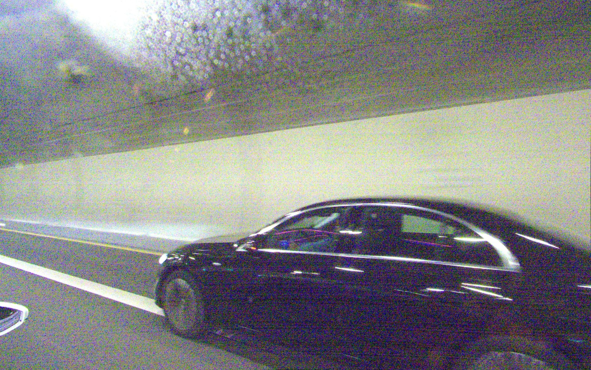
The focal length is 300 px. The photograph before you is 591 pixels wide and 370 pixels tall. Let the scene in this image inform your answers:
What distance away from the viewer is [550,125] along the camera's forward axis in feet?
16.4

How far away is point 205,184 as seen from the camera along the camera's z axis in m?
9.44

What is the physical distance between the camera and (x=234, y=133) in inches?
333

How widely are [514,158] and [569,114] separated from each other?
95 centimetres

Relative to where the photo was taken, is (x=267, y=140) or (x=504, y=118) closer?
(x=504, y=118)

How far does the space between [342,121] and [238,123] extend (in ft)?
9.92

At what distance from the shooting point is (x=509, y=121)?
17.3ft

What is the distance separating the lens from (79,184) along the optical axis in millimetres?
13734

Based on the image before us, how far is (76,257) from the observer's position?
719 cm

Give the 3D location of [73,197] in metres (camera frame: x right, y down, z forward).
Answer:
(-10.31, 0.30, 14.02)

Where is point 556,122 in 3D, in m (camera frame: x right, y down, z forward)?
(4.26, -1.06, 4.94)

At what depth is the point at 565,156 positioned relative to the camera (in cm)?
496

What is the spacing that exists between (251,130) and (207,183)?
2.42m

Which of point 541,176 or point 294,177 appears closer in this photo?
point 541,176

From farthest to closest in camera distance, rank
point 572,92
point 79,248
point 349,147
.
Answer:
1. point 79,248
2. point 349,147
3. point 572,92

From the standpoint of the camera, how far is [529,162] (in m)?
5.21

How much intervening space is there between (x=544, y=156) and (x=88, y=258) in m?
9.49

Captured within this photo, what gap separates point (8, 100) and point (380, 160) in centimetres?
1606

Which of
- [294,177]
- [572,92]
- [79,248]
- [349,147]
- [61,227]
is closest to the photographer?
[572,92]

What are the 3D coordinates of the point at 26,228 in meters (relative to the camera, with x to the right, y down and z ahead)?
(-11.40, 1.56, 12.80)

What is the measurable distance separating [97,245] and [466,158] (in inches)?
384

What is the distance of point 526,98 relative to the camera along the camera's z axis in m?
5.05

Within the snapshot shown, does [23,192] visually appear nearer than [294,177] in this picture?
No
